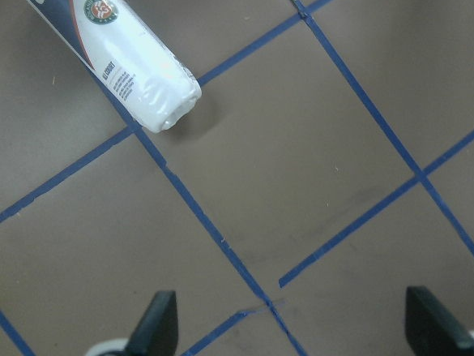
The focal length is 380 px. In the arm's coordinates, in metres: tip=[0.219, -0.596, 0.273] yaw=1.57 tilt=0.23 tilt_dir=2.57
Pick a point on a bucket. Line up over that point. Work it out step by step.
Bucket: at (105, 40)
Spot straight below the gripper: (244, 234)
Gap right in the image ≈ -0.132 m
Gap up in the image ≈ 0.194 m
Image right, in the arm's axes = (cos(yaw), sin(yaw)) = (cos(1.57), sin(1.57)) = (0.001, 1.000)
Image up, in the arm's axes = (-sin(yaw), cos(yaw)) = (-1.000, 0.001)
Move = gap right * image right + gap up * image up = -0.132 * (0.001, 1.000) + 0.194 * (-1.000, 0.001) = (-0.194, -0.132) m
Goal = tip + move = (0.219, -0.596) + (-0.194, -0.132) = (0.025, -0.728) m
Length of the move = sqrt((-0.194)^2 + (-0.132)^2) = 0.235 m
Lined up before moving (within 0.02 m)? 0.235 >= 0.02, so no
